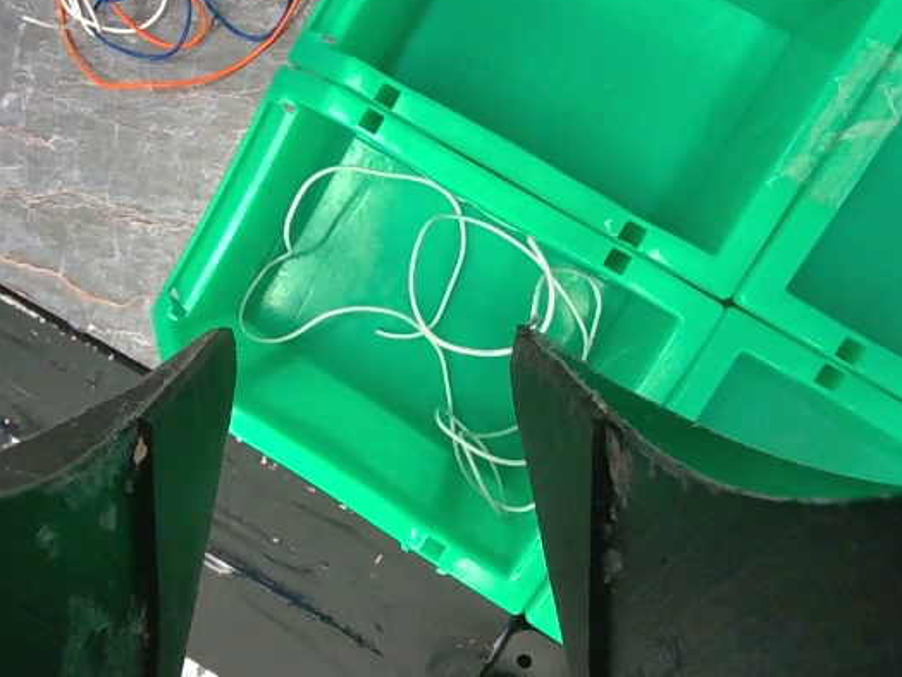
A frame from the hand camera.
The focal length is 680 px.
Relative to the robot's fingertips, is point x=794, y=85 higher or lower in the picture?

Higher.

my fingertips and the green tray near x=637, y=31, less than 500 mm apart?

Yes.

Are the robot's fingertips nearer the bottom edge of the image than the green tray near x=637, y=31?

Yes.

